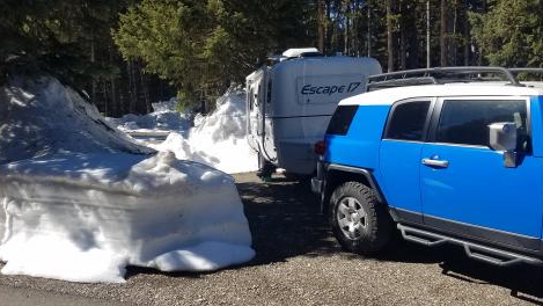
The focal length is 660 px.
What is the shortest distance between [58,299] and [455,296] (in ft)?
11.5

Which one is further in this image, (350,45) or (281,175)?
(350,45)

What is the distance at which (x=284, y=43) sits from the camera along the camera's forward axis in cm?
2075

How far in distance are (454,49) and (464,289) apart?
31722 millimetres

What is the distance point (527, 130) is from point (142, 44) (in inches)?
698

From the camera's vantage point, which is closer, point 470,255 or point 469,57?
point 470,255

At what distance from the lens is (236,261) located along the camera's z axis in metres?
6.95

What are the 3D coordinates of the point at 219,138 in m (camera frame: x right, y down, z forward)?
(-1.39, -0.39, 17.67)

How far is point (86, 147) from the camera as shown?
364 inches

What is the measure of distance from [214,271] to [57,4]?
427cm

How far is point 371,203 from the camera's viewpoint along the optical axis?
7027mm

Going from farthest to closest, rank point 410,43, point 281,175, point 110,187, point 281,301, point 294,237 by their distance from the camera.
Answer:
1. point 410,43
2. point 281,175
3. point 294,237
4. point 110,187
5. point 281,301

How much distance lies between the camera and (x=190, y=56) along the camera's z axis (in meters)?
21.0

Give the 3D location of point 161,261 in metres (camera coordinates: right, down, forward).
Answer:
(-1.11, 1.10, 6.71)

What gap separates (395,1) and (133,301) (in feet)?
87.8

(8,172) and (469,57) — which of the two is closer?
(8,172)

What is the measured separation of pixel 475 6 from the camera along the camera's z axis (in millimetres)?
42206

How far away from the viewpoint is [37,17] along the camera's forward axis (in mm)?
8947

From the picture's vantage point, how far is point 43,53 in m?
10.0

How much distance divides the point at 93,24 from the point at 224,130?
26.7 feet

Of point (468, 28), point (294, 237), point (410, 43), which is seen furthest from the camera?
point (468, 28)

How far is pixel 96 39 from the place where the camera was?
10.4 metres

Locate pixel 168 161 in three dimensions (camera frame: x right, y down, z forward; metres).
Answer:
(-1.16, 0.10, 7.49)
